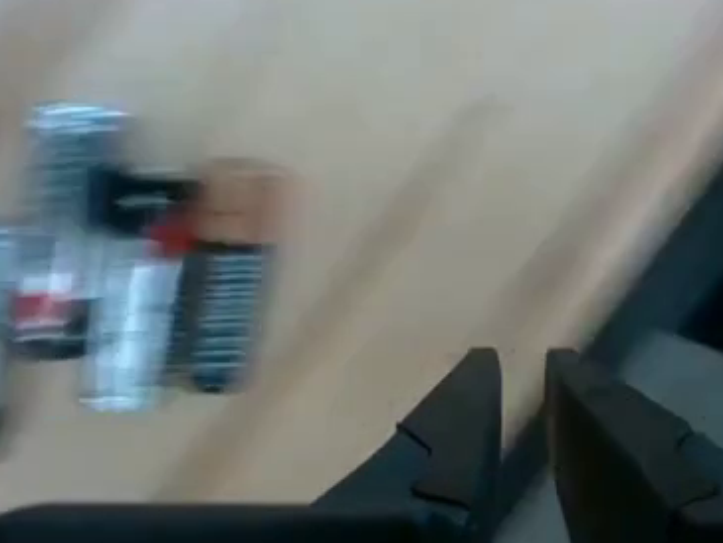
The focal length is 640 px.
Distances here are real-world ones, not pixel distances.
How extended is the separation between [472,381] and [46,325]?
9.1 centimetres

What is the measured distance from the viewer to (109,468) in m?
0.16

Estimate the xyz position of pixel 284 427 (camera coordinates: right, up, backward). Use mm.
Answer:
(-18, -38, -161)

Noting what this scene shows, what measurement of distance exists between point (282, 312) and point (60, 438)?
0.06 metres

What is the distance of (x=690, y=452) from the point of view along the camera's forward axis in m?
0.07

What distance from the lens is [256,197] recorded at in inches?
5.63

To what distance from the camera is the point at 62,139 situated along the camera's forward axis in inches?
5.03

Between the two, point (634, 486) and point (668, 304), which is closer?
point (634, 486)

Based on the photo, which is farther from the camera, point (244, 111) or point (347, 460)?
point (347, 460)

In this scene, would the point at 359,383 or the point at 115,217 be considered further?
the point at 359,383

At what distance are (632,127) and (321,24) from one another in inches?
3.02

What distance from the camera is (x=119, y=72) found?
0.435 ft

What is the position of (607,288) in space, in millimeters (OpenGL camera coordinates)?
(64, -4, -161)

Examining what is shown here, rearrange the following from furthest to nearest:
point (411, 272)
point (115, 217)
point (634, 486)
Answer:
point (411, 272) > point (115, 217) > point (634, 486)

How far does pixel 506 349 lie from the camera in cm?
16.2

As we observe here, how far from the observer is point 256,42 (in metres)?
0.13

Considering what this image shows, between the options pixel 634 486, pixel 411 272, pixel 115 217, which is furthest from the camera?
pixel 411 272

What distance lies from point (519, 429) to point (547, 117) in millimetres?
82

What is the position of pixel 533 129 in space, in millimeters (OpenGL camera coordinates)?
(40, 33, -146)

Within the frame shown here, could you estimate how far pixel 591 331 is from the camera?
164 mm

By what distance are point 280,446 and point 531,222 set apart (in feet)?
0.27

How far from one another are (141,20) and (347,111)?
0.140 feet

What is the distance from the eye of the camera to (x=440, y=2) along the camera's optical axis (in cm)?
13.5
